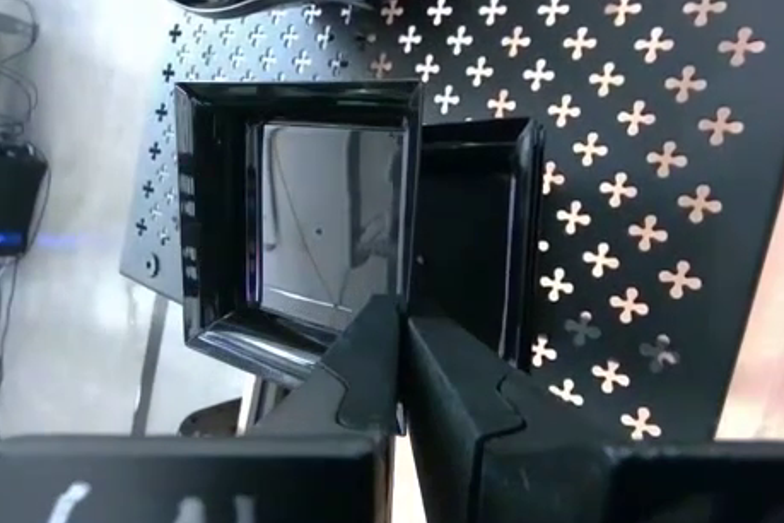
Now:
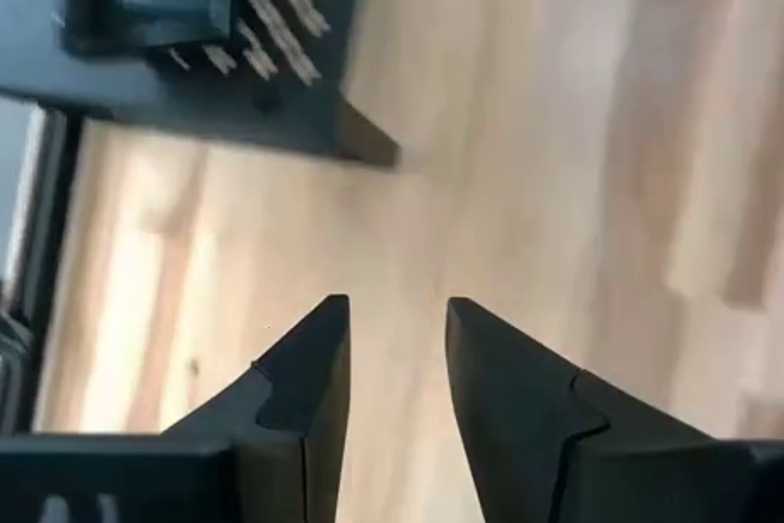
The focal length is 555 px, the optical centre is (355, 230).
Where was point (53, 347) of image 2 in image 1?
hidden
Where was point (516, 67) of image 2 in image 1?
out of view
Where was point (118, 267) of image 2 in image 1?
hidden
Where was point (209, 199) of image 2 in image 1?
hidden
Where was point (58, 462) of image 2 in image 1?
on the gripper
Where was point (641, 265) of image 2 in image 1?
out of view
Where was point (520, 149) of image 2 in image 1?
out of view
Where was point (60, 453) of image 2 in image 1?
on the gripper
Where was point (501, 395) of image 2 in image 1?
on the gripper
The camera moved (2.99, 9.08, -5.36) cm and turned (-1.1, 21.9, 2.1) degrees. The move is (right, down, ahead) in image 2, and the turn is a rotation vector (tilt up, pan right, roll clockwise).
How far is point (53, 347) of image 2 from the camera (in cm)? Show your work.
Same point in image 1: hidden, so can't triangulate
Depth ≈ 36.9 cm
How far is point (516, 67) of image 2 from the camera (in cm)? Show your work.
Same point in image 1: out of view, so can't triangulate
Depth ≈ 29.9 cm
